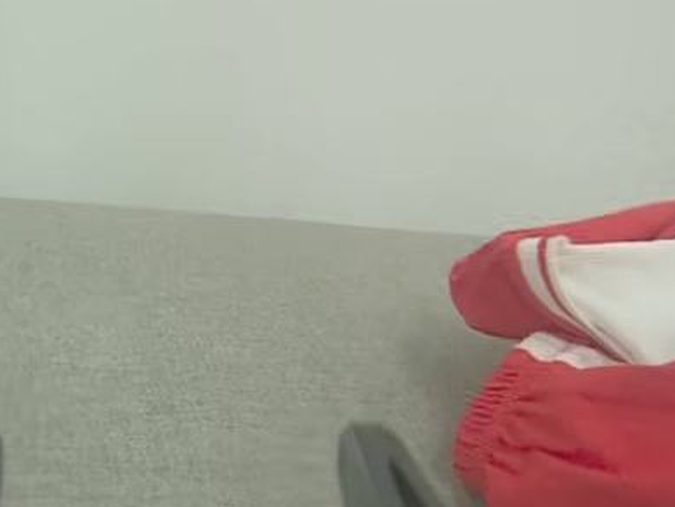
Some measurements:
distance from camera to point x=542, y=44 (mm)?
724
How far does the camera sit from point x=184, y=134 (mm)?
657
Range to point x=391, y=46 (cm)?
69
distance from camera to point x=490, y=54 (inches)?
28
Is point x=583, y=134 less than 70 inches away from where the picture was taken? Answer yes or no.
yes
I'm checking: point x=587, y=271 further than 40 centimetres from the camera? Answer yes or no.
no
